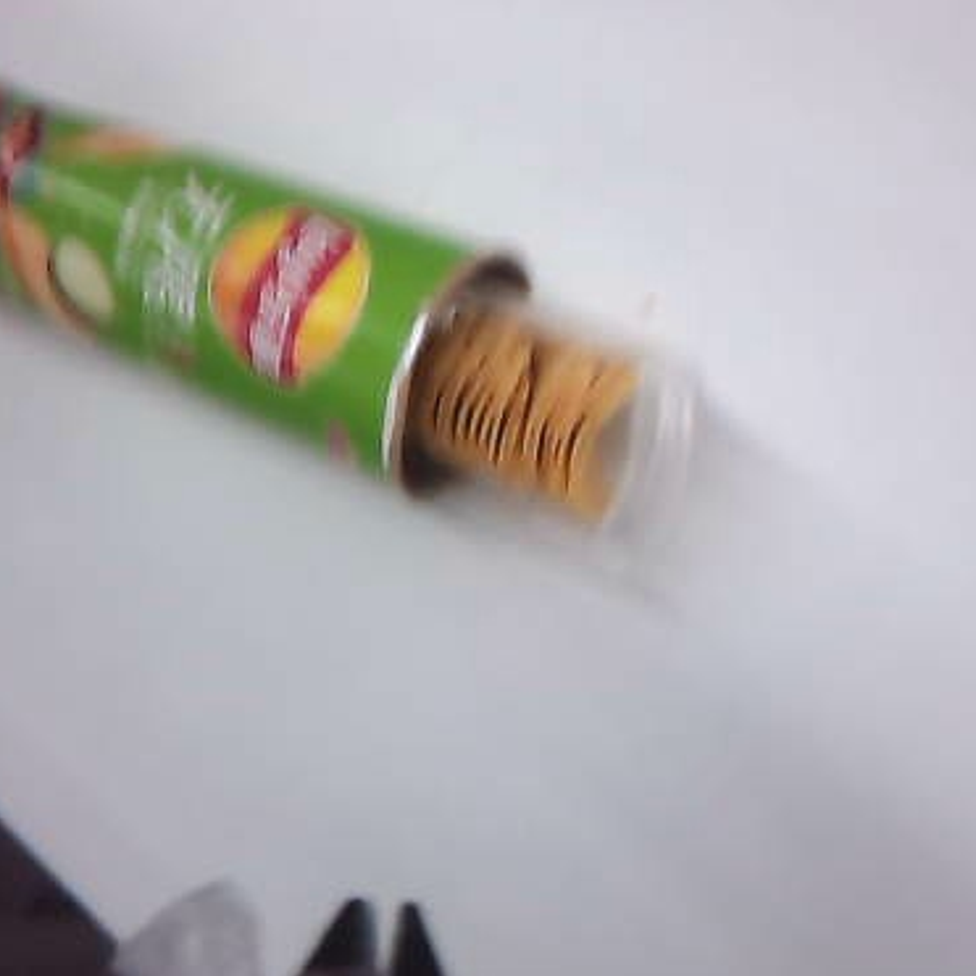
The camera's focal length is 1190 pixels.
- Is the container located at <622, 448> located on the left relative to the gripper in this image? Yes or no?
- no
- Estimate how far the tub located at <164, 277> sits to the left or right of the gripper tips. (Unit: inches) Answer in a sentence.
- For the fingers to line up with the tub located at <164, 277>, the hand should shift 3.2 in left.
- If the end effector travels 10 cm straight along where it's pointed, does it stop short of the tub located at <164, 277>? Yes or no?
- yes
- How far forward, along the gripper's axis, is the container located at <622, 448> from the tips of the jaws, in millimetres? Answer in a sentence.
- Projected onto the approach axis, the distance from the fingertips to the container located at <622, 448> comes to 195 mm.
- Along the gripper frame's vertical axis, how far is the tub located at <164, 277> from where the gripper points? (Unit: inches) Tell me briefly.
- It's 1.7 in down.
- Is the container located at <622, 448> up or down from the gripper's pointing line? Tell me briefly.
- It's down.
